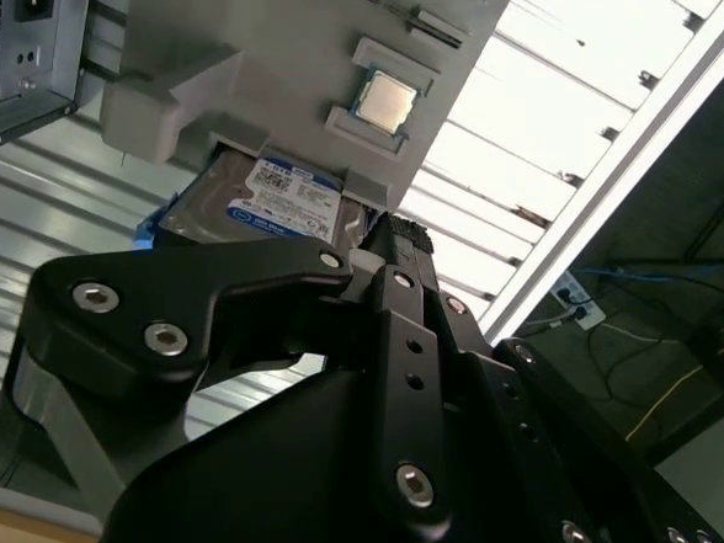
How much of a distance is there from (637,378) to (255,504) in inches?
70.07

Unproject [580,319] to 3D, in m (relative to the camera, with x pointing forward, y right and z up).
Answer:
(1.434, 0.648, -0.142)

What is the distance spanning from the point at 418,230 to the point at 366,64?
0.185m

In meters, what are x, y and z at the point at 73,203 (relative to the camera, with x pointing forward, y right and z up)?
(0.397, -0.236, 0.055)

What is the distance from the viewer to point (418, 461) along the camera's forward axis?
0.070 meters

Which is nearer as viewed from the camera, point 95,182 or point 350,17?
point 350,17

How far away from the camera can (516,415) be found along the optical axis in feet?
0.293

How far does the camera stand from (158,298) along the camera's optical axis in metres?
0.080

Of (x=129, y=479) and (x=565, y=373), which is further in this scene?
(x=565, y=373)

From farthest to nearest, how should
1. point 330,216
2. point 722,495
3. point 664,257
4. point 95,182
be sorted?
point 722,495 > point 664,257 > point 95,182 > point 330,216

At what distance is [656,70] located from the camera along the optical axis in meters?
0.322

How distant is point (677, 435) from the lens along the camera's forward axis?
1.659 meters

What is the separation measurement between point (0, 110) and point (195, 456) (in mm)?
319

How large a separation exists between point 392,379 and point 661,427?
77.60 inches

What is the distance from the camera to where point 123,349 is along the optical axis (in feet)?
0.225

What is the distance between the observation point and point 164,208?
243 mm

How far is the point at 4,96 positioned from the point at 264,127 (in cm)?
15.6

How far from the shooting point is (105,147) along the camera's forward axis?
14.55 inches

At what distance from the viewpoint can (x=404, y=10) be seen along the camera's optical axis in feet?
0.987

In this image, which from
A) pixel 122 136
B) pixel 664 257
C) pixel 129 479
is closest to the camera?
pixel 129 479

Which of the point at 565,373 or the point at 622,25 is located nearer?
the point at 622,25

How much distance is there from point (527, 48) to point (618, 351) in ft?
4.685

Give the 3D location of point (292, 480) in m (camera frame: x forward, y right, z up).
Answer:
(0.067, -0.010, -0.029)
